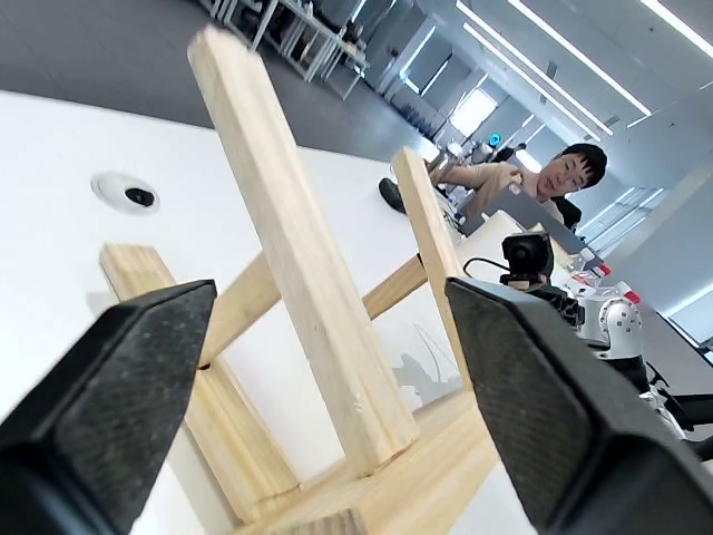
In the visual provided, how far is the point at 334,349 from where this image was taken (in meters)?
0.126

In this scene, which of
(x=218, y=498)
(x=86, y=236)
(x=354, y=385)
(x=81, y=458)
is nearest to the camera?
(x=81, y=458)

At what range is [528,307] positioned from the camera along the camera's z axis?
67 millimetres

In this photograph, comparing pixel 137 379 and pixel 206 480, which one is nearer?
pixel 137 379

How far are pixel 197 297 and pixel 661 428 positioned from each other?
3.55 inches

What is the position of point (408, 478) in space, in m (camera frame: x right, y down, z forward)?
(0.020, 0.069, 0.118)

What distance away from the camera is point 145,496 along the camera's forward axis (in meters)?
0.066

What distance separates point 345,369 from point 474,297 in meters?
0.063

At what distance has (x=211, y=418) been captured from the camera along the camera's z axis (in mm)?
222

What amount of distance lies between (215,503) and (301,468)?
63mm

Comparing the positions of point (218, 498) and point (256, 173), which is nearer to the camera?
point (256, 173)

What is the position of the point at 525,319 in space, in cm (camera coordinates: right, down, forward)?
(3.3, 0.7, 6.3)

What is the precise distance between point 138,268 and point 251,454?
167 millimetres

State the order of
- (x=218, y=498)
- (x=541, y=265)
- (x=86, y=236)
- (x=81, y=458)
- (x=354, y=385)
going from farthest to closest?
(x=541, y=265) → (x=86, y=236) → (x=218, y=498) → (x=354, y=385) → (x=81, y=458)

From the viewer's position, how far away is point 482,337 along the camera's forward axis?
0.256 ft

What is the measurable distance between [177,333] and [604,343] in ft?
1.440

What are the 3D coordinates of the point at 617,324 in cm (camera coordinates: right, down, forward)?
(29.6, 4.8, 37.7)

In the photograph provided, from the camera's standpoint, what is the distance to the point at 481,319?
0.077m

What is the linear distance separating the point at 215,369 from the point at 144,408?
19.3cm

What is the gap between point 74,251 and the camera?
260 millimetres

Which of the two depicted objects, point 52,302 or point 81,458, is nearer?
point 81,458

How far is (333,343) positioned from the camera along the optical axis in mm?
127

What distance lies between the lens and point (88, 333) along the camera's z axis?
6.2 cm
